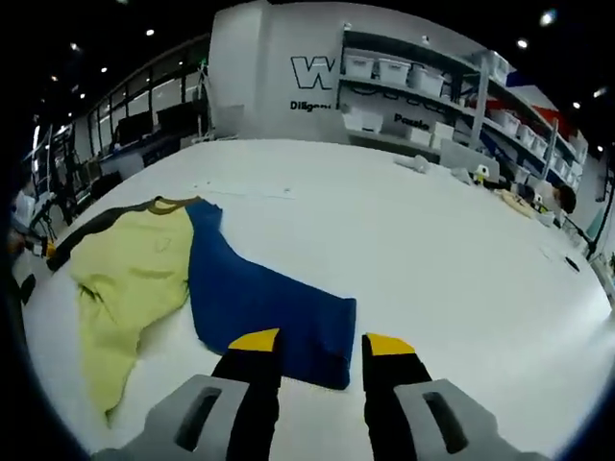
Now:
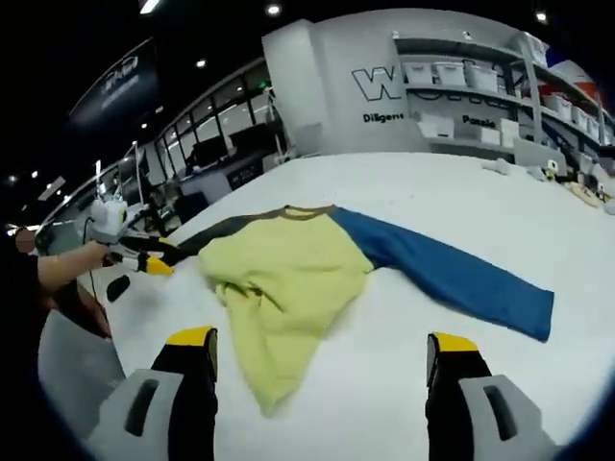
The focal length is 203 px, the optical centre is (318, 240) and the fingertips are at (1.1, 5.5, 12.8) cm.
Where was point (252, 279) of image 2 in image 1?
[96, 284]
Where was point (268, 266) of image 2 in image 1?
[115, 269]
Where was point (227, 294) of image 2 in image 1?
[82, 298]
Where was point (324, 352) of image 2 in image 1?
[136, 371]
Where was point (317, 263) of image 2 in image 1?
[155, 267]
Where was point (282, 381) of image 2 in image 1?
[107, 397]
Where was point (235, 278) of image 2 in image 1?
[86, 281]
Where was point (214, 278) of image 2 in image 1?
[75, 279]
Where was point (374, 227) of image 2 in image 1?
[216, 224]
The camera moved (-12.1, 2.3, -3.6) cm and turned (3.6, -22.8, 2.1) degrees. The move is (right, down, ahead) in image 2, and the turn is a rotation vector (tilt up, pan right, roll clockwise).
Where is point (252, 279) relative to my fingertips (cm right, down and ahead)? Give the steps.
Same point in image 1: (96, 284)
Lens distortion: too large to triangulate
Depth by eye: about 26.3 cm
Right of the camera: about -9.0 cm
Down from the camera: about 5.4 cm
Offset = (right, down, depth) - fingertips = (-9.0, 5.4, 26.3) - (1.1, 5.5, 12.8) = (-10.1, -0.1, 13.5) cm
If I closed now, would that point be between the fingertips? no
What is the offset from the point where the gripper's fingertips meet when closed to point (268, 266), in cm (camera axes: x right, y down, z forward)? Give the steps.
Same point in image 1: (115, 269)
Lens distortion: too large to triangulate
Depth by eye: about 30.6 cm
Right of the camera: about -7.7 cm
Down from the camera: about 4.1 cm
Offset = (right, down, depth) - fingertips = (-7.7, 4.1, 30.6) - (1.1, 5.5, 12.8) = (-8.8, -1.4, 17.8) cm
If I closed now, would that point be between the fingertips? no
